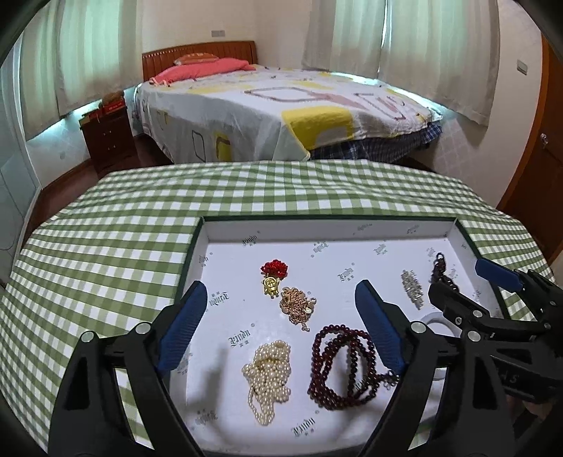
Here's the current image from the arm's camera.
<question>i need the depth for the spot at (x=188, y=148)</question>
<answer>About 77.4 centimeters from the camera.</answer>
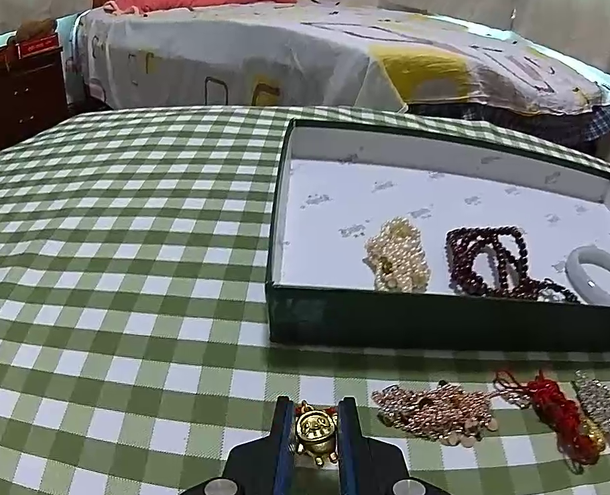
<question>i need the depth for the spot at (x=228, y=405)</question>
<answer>About 15.7 centimeters from the camera.</answer>
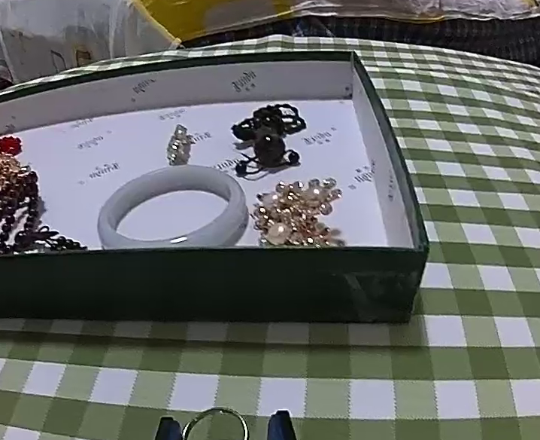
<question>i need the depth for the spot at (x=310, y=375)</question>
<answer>About 14.5 centimeters from the camera.</answer>
